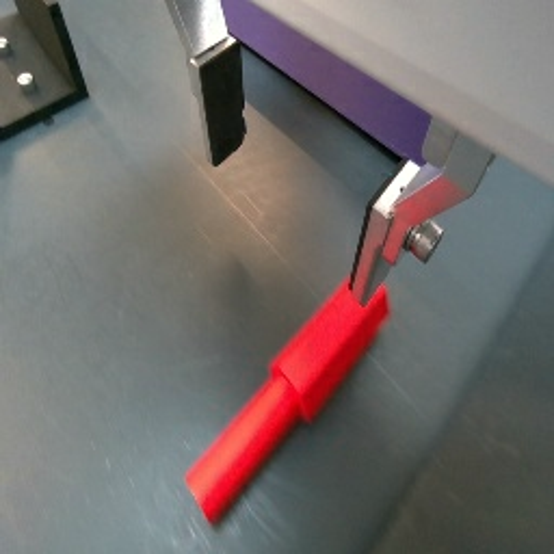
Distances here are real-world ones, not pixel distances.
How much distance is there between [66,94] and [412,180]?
0.239 metres

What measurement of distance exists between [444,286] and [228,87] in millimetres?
132

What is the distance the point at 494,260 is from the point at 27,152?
286 millimetres

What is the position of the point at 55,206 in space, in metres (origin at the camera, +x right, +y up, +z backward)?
(-0.125, 0.030, -0.194)

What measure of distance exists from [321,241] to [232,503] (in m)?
0.107

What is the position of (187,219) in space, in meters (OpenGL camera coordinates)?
(-0.047, 0.024, -0.191)

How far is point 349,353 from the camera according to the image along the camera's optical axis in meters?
0.140

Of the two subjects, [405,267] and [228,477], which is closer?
[228,477]

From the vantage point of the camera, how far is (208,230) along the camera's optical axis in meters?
0.188

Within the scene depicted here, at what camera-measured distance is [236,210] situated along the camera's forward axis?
0.195 metres

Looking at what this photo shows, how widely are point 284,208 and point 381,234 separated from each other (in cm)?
9.1

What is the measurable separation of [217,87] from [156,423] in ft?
0.375

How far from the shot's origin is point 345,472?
0.435ft

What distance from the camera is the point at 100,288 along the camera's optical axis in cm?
16.9

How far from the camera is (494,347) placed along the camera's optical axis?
15.9 centimetres

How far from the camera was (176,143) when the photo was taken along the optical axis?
222mm

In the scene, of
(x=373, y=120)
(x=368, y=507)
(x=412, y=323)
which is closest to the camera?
(x=368, y=507)

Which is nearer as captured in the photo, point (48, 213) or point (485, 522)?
point (485, 522)

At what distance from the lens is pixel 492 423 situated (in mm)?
123

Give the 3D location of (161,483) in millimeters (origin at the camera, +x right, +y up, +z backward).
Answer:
(-42, -60, -129)

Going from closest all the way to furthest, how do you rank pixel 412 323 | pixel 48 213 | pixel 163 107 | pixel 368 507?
pixel 368 507 → pixel 412 323 → pixel 48 213 → pixel 163 107

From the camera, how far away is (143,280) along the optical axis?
0.564ft
